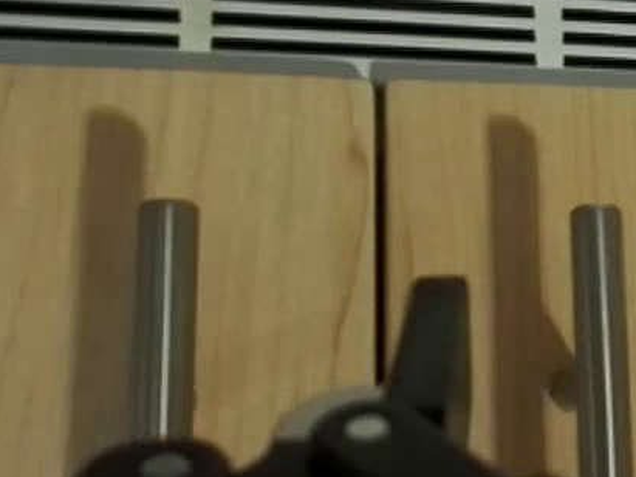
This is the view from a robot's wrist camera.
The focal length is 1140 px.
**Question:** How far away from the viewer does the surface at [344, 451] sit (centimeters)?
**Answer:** 11.3 cm from the camera.

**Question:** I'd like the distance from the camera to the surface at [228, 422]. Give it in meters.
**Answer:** The depth is 0.266 m.

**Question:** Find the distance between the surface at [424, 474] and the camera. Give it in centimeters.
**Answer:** Somewhere near 10.8 cm.

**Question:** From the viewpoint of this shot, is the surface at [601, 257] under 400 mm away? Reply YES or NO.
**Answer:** YES

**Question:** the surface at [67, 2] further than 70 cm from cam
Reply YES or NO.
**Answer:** NO

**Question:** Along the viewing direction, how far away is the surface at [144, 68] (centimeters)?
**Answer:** Maybe 28.9 cm.

